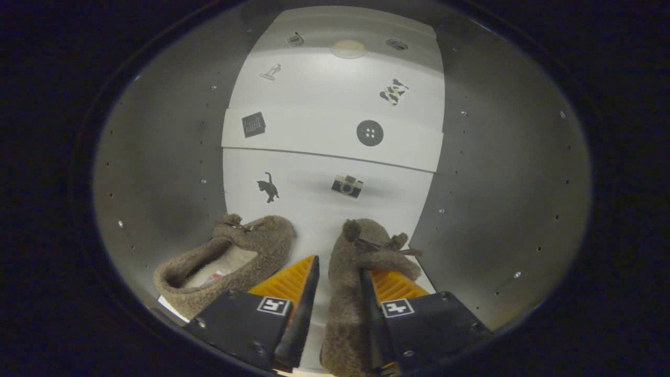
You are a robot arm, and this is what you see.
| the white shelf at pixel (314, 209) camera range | 0.27 meters. |
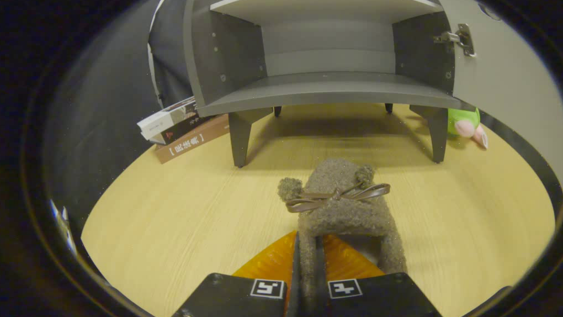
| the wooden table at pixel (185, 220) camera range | 0.21 meters. |
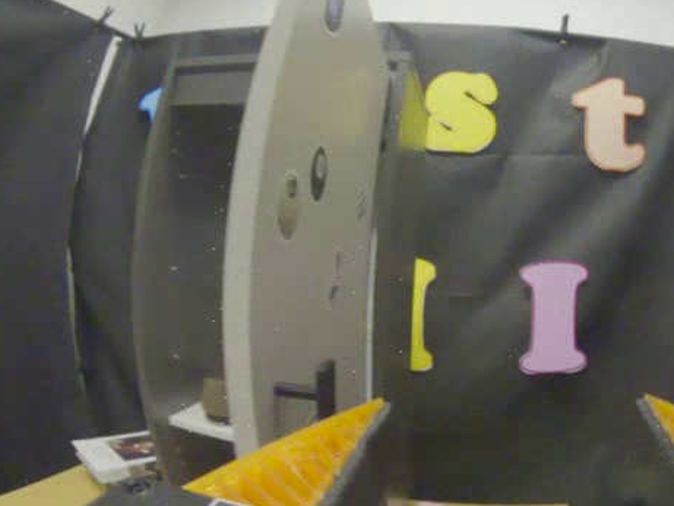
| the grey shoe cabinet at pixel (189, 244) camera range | 0.82 meters. |
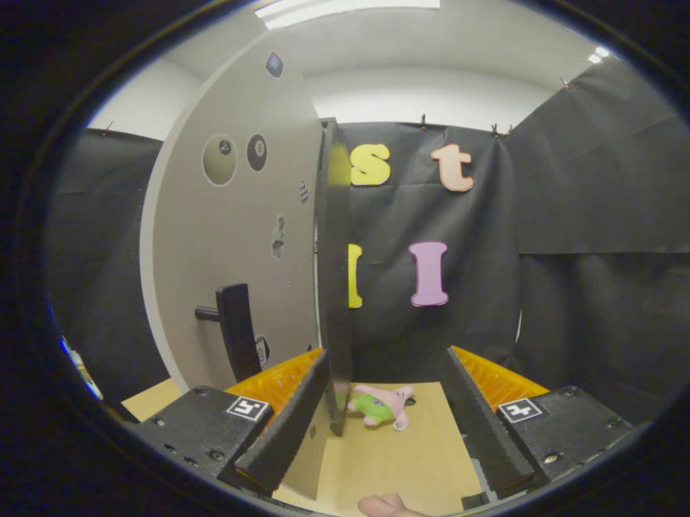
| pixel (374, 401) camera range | 0.58 meters. |
